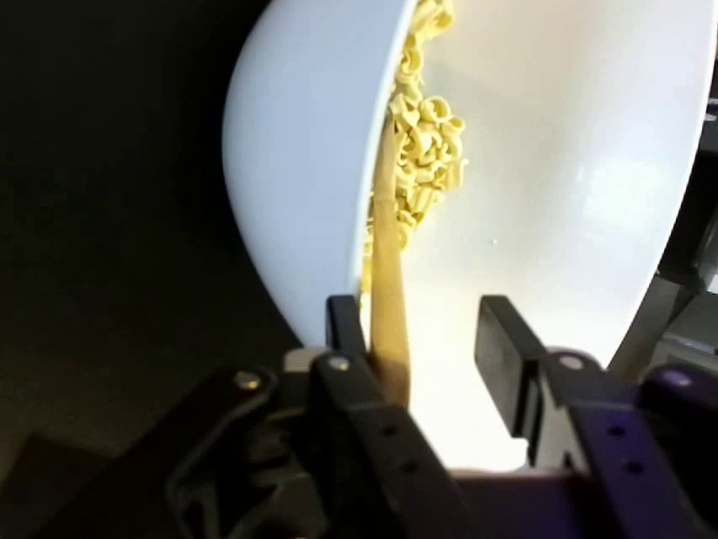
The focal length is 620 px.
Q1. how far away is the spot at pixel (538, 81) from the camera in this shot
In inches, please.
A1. Maybe 15.1 in.

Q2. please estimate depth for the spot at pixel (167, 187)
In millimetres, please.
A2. 305 mm.

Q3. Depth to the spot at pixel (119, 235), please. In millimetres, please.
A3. I'd estimate 293 mm.

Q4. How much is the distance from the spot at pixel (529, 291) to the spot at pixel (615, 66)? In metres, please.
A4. 0.136 m

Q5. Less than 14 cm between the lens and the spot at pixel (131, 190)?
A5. No

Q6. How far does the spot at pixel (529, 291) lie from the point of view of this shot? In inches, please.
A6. About 15.3 in from the camera.

